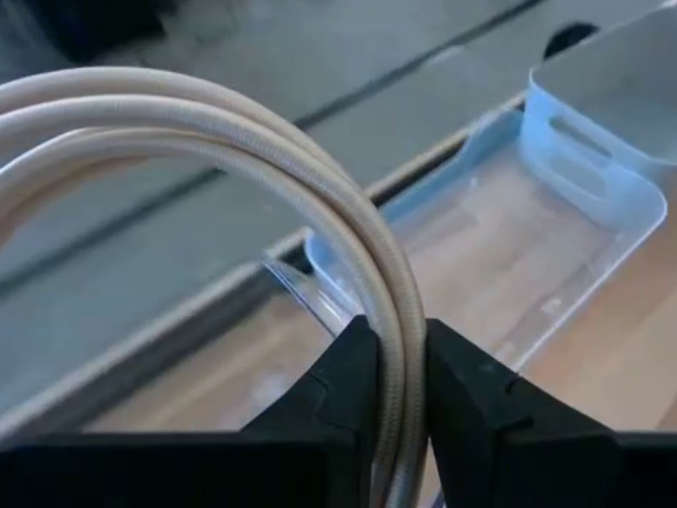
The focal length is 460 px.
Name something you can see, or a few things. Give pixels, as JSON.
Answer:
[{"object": "cream coiled USB cable", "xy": [186, 143]}]

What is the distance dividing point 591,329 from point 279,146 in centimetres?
28.5

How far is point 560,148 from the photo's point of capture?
1.116 ft

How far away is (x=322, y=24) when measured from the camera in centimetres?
210.5

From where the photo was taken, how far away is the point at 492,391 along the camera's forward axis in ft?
0.224

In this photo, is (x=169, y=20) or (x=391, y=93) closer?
(x=391, y=93)

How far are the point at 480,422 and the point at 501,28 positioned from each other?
7.523 feet

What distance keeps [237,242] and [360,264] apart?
1.382 meters

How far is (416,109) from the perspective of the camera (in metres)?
1.726

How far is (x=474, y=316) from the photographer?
1.018ft

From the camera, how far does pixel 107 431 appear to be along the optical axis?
0.950 feet

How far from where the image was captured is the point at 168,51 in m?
2.060

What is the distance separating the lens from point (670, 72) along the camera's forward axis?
16.61 inches

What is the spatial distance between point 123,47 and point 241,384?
2.273 m

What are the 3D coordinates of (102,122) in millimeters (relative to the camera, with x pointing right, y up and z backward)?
(-51, 29, -101)

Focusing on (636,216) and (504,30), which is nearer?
(636,216)

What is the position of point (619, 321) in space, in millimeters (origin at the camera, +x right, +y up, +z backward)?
(193, -46, -303)

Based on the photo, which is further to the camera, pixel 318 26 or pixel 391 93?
pixel 318 26
